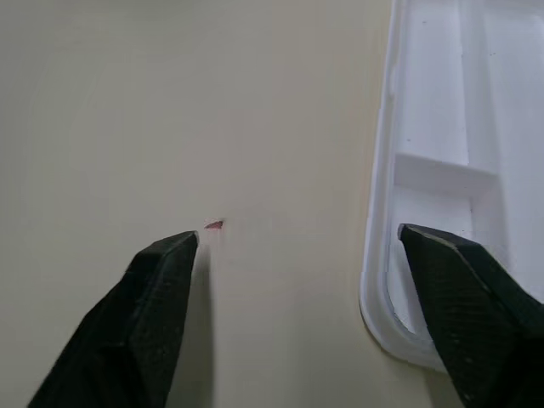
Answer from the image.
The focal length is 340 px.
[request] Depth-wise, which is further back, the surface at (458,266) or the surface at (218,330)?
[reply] the surface at (218,330)
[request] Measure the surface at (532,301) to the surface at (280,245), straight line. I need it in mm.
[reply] 69 mm
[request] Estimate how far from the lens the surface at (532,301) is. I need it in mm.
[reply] 61 mm
